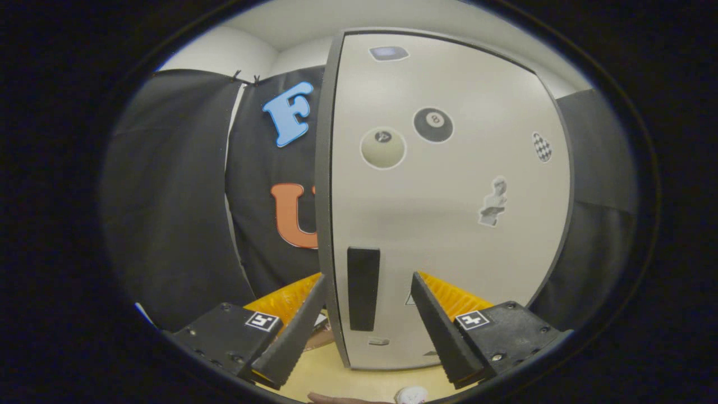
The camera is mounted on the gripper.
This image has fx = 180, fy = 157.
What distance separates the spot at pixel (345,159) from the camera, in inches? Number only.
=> 7.7
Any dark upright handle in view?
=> Yes
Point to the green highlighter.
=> Not in this picture
